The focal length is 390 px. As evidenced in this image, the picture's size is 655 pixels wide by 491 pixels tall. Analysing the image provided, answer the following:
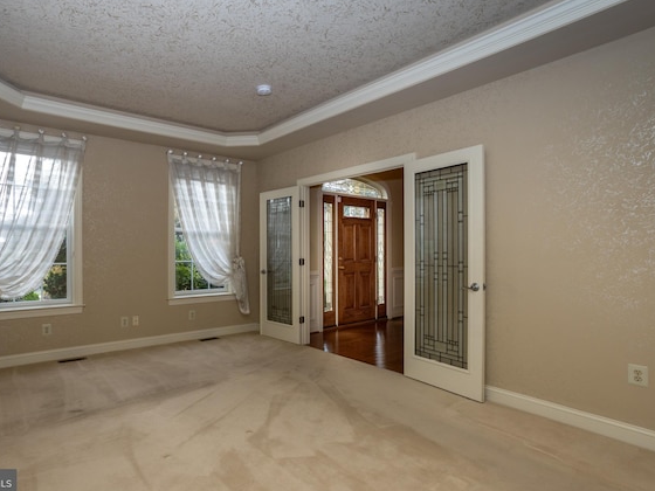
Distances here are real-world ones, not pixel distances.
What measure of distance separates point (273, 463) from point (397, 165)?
2.97 meters

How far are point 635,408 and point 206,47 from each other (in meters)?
4.01

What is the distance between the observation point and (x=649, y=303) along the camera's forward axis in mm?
2606

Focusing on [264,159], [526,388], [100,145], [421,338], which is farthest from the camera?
[264,159]

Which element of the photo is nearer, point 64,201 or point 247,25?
point 247,25

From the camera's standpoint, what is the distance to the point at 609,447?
2588mm

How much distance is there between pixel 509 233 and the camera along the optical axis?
128 inches

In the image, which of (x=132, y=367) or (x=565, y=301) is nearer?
(x=565, y=301)

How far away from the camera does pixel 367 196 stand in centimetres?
710

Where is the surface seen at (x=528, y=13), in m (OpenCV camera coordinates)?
(1.34, -1.56, 2.66)

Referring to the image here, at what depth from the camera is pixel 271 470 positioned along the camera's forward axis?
2.20 meters

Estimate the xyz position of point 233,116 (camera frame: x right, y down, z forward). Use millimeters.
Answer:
(-1119, -1525, 4521)

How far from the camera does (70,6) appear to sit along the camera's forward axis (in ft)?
8.15

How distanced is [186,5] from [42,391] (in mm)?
3430

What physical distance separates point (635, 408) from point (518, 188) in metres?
1.70

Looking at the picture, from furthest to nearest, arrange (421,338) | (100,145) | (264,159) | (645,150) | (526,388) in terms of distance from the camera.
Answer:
(264,159) → (100,145) → (421,338) → (526,388) → (645,150)

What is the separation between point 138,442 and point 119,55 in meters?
2.96

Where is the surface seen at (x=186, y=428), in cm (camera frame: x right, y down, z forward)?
(-100, 130, 269)

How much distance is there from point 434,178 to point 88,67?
323 centimetres

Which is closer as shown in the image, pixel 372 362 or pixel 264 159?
pixel 372 362

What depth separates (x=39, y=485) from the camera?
2001 millimetres

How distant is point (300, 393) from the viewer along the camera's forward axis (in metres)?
3.40

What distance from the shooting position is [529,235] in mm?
3143
